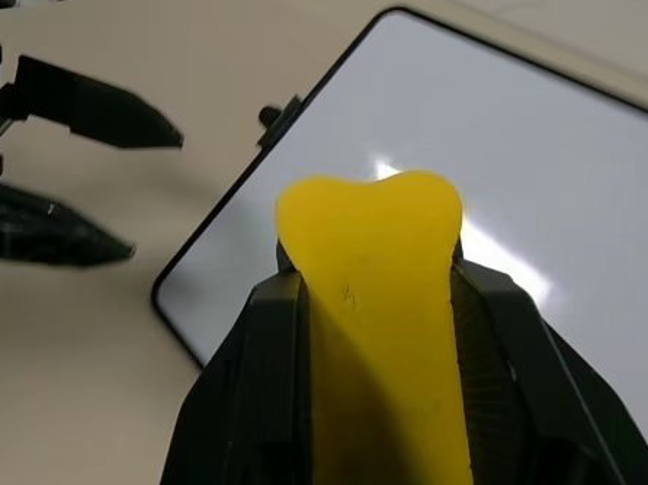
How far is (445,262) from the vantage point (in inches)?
3.82

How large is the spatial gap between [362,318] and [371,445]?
1.9 cm

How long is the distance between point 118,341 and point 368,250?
209 millimetres

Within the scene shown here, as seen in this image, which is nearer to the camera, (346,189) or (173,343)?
(346,189)

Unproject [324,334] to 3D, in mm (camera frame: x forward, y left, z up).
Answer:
(92, 0, -15)

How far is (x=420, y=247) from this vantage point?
9.8 centimetres

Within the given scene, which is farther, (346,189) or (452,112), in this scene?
(452,112)

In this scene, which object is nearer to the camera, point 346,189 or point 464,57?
point 346,189

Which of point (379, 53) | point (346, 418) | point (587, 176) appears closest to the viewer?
point (346, 418)

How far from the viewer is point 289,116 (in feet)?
0.965

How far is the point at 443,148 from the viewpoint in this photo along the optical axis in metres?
0.250

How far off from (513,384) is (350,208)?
0.045 m

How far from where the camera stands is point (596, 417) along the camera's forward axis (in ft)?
0.213

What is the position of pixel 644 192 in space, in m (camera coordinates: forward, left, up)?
(0.209, -0.117, 0.018)

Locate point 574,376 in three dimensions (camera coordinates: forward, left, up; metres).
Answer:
(0.069, -0.030, -0.016)

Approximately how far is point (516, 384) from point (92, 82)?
0.231m

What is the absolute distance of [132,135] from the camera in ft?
0.831

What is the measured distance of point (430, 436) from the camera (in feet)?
0.281

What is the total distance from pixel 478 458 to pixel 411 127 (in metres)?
0.201

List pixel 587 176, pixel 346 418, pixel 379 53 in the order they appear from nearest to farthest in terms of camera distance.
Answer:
pixel 346 418 < pixel 587 176 < pixel 379 53

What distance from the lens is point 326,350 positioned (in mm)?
91

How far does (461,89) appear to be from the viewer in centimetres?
25.8
